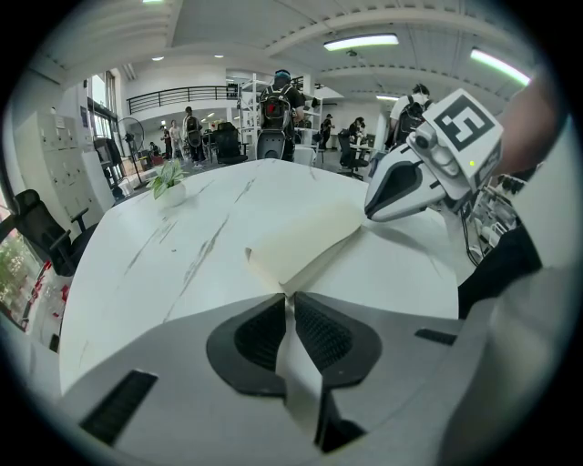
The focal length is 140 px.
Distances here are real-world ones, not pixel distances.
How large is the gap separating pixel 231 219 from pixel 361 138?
4.087m

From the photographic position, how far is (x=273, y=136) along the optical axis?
3.675 feet

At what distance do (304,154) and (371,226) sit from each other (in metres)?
2.123

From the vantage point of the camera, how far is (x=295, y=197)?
277 mm

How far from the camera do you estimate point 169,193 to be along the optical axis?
8.51 inches

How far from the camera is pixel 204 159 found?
3.301m

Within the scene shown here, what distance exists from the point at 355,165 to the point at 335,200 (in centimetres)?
299.8

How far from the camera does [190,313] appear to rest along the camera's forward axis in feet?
0.308

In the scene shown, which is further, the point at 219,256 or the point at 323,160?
the point at 323,160

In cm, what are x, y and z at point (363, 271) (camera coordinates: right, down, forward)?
(8.1, 4.8, 13.4)

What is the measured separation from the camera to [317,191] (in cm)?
30.4

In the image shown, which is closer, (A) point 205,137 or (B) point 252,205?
(B) point 252,205

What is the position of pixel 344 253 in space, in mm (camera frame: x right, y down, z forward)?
(67, 31, 155)

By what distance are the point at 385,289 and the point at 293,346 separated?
0.338 ft

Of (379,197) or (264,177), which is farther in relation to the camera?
(264,177)

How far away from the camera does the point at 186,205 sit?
0.247 meters

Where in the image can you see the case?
(305, 239)

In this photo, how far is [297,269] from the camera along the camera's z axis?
129 millimetres
